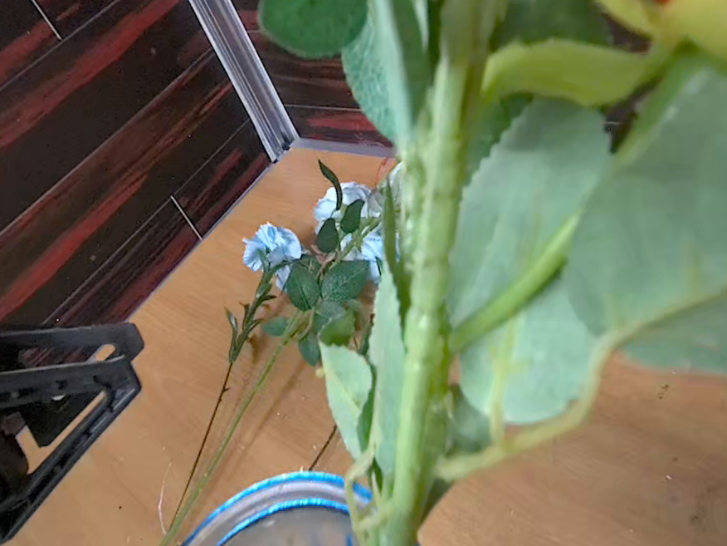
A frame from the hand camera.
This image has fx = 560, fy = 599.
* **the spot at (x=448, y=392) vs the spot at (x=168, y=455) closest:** the spot at (x=448, y=392)
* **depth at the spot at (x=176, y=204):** 81.1 centimeters
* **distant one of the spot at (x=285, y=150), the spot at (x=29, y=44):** the spot at (x=285, y=150)
